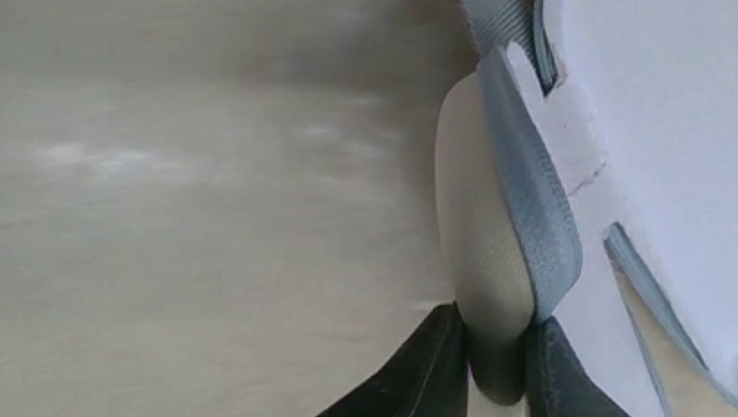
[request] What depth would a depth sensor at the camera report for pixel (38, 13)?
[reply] 0.177 m
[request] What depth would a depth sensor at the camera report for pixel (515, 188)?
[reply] 0.128 m
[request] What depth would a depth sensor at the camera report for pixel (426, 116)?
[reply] 0.197 m
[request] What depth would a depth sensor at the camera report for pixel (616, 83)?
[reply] 0.194 m
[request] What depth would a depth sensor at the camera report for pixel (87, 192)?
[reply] 0.196 m
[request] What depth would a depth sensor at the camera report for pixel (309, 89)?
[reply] 0.191 m
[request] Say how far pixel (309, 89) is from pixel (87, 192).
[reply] 0.056 m
